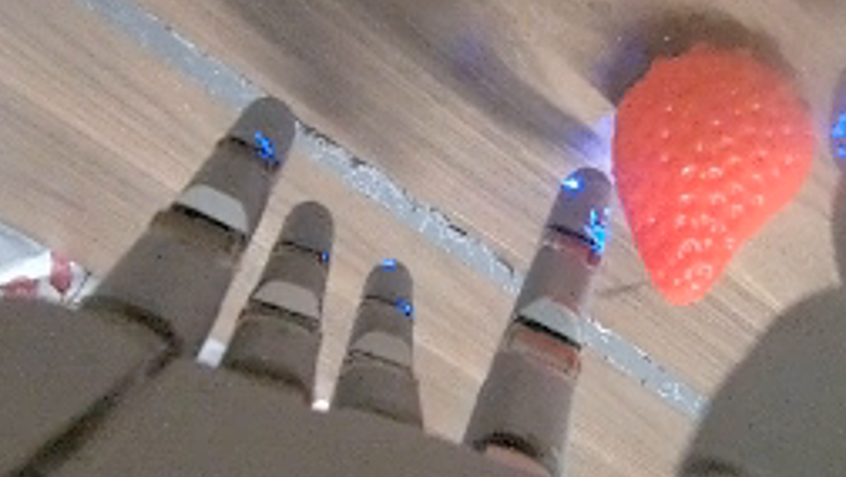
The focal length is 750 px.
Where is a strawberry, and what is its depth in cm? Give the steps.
Pixel: (710, 169)
Endpoints: (625, 97), (768, 225)
Apparent size = sqrt((768 - 625)^2 + (225 - 97)^2) = 192 px
Physical size: about 3.6 cm
Distance = focal length * physical size / apparent size = 750 * 3.6 / 192 = 14.1 cm
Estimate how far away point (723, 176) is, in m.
0.141
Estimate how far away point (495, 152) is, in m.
0.217
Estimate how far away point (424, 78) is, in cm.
20.0
